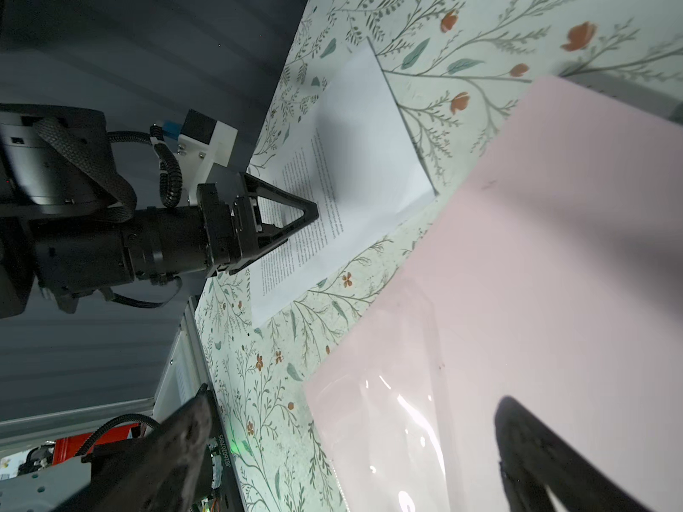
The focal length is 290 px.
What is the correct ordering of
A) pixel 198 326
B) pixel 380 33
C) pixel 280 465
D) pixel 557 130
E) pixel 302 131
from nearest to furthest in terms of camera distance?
pixel 557 130
pixel 380 33
pixel 280 465
pixel 302 131
pixel 198 326

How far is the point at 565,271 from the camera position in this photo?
0.16 m

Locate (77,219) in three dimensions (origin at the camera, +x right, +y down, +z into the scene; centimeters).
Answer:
(-19.3, -2.6, 21.9)

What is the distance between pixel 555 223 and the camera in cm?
16.2

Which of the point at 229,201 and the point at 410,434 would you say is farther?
the point at 229,201

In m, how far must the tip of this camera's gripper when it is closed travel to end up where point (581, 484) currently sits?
0.06

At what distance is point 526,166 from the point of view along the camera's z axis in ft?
0.58

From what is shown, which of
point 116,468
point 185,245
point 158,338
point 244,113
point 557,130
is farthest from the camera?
point 158,338

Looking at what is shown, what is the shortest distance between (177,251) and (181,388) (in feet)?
1.46

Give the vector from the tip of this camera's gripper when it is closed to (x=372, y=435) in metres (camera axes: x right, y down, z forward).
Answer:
(0.023, 0.090, 0.143)

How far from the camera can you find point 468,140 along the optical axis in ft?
0.68

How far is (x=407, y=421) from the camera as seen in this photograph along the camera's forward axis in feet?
0.71

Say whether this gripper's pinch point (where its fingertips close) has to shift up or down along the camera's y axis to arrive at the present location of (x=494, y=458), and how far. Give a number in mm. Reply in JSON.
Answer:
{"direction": "down", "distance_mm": 65}

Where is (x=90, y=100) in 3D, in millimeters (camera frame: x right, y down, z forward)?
(-336, -197, 395)

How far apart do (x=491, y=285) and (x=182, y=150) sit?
284mm

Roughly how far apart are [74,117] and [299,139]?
23.0cm

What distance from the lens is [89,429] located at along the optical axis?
62.6 cm

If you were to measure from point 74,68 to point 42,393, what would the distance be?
1.818ft

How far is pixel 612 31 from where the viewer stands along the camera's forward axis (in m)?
0.15

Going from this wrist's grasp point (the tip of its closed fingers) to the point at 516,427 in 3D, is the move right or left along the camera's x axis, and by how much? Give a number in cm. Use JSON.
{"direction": "right", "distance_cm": 4.9}

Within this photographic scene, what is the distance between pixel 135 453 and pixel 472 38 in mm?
291

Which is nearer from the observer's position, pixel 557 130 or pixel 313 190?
pixel 557 130

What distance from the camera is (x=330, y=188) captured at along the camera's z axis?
1.057 ft

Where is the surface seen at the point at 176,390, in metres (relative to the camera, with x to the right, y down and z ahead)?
(-0.328, 0.250, 0.594)

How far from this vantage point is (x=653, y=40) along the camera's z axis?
0.457 feet

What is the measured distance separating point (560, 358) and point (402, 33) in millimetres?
285

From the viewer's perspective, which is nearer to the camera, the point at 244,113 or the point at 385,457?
the point at 385,457
